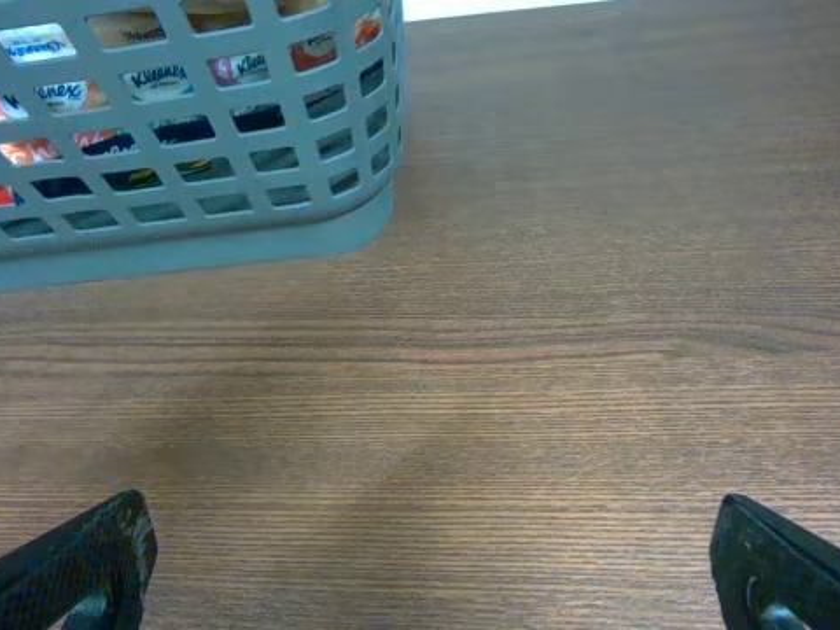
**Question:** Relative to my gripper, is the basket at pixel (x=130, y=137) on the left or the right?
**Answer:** left

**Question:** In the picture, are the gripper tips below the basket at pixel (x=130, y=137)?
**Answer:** yes

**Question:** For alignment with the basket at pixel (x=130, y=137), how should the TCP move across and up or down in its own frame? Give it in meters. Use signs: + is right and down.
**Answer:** [-0.141, -0.037]

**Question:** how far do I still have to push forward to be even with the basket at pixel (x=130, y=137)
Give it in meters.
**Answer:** 0.197

